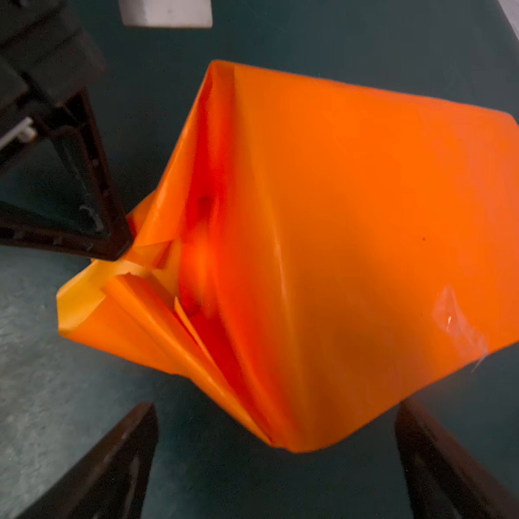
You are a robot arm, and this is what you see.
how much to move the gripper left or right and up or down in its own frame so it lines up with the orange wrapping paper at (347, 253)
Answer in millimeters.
Go 36 mm to the right and 31 mm up.
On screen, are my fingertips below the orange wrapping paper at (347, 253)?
Yes.
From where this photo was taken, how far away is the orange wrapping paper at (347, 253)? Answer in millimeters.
Roughly 130 mm from the viewpoint.
